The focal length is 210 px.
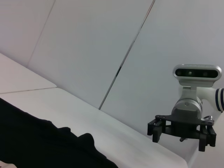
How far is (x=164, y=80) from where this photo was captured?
784mm

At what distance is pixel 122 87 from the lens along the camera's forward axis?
83.2 centimetres

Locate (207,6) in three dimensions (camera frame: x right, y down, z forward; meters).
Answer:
(0.332, -0.266, 0.730)

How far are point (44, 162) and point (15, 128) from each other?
110 millimetres

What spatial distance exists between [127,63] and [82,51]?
0.638ft

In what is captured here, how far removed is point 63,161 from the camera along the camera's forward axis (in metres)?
0.418

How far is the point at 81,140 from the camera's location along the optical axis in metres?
0.512

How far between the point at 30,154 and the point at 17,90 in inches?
12.31

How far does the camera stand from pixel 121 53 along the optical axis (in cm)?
82.1

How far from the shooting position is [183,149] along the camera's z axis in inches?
31.29

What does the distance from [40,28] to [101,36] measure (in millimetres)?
278

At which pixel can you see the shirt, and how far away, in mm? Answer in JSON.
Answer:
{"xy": [35, 147], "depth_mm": 418}

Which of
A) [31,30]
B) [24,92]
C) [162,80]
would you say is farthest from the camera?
[31,30]

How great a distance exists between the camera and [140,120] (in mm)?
824

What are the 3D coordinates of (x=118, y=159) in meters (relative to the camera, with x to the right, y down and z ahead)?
(0.023, 0.185, 0.535)

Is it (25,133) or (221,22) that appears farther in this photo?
(221,22)

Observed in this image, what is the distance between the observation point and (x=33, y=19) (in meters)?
0.918

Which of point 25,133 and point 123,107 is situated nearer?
point 25,133
